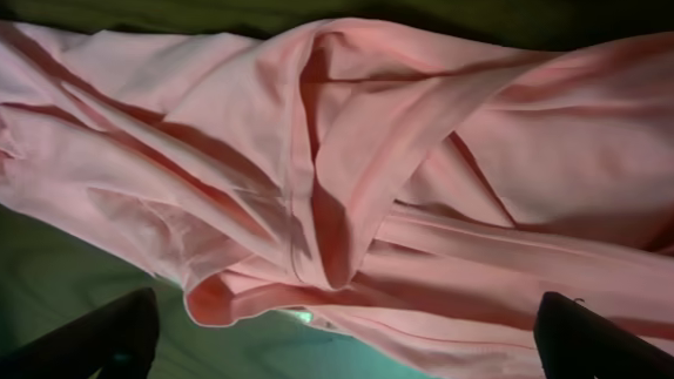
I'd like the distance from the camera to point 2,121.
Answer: Approximately 12.5 in.
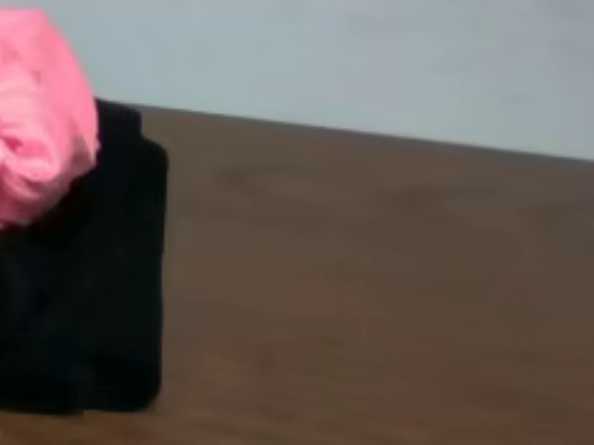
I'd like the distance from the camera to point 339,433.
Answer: Approximately 14.1 in.
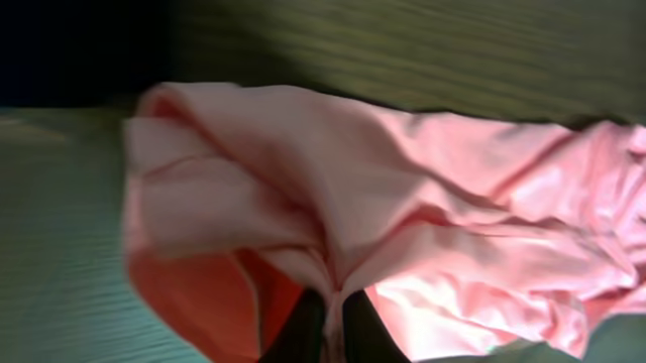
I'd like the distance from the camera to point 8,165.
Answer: Approximately 6.0 in.
